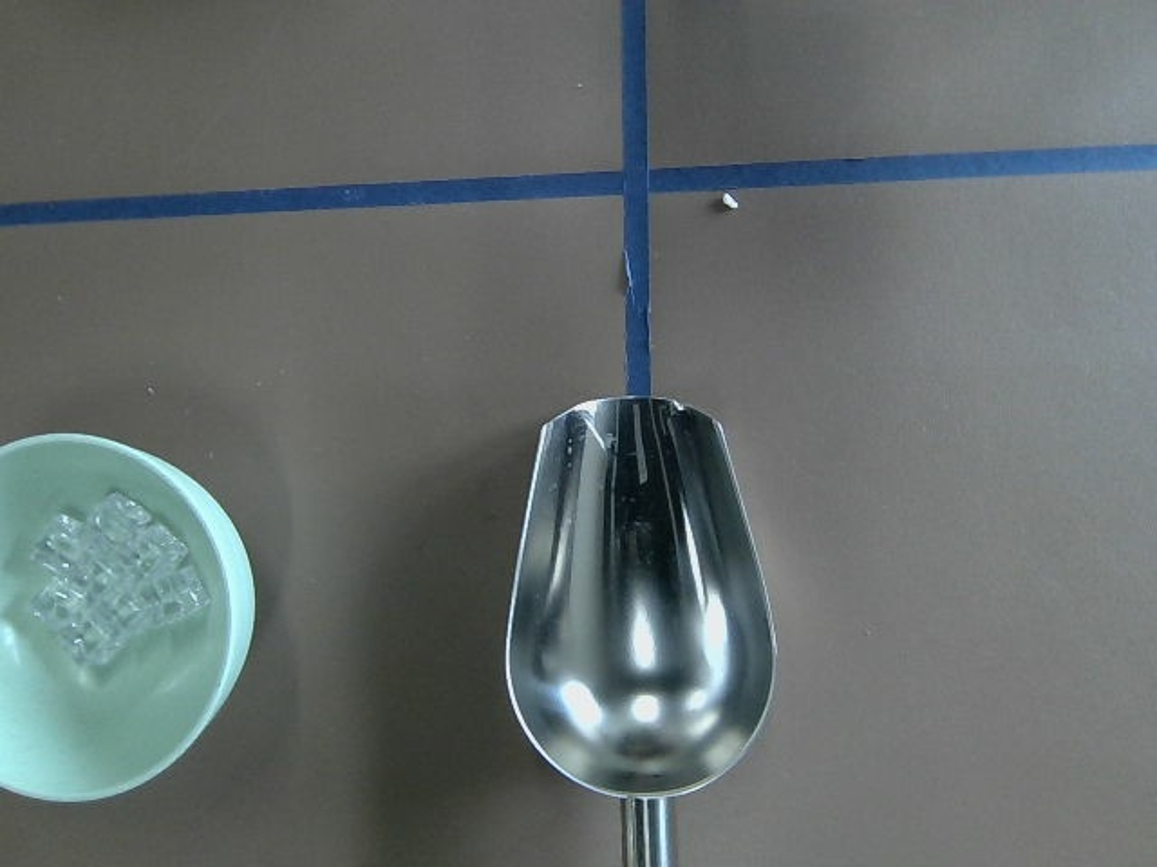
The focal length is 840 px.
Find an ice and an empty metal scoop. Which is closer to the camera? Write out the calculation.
Ice: pixel (111, 578), depth ≈ 35.8 cm
Empty metal scoop: pixel (644, 615), depth ≈ 31.0 cm
Depths: 31.0 < 35.8
Answer: empty metal scoop
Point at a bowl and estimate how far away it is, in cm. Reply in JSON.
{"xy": [205, 719], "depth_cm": 31.2}
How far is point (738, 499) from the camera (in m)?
0.33
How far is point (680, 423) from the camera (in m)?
0.33
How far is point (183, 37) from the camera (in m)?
0.37
